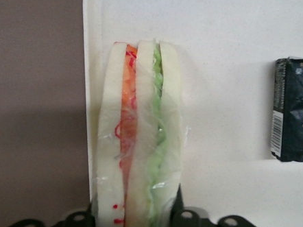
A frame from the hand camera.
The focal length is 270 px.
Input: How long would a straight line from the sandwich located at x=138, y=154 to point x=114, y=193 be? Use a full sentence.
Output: The direct distance between the sandwich located at x=138, y=154 and point x=114, y=193 works out to 0.022 m.
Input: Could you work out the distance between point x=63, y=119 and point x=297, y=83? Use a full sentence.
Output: The distance separating point x=63, y=119 and point x=297, y=83 is roughly 0.179 m.
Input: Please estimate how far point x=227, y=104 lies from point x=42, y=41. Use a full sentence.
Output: The straight-line distance between point x=227, y=104 and point x=42, y=41 is 0.154 m.
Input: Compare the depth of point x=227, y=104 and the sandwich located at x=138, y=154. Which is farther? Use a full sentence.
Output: Given point x=227, y=104 and the sandwich located at x=138, y=154, the farther one from the lens is point x=227, y=104.
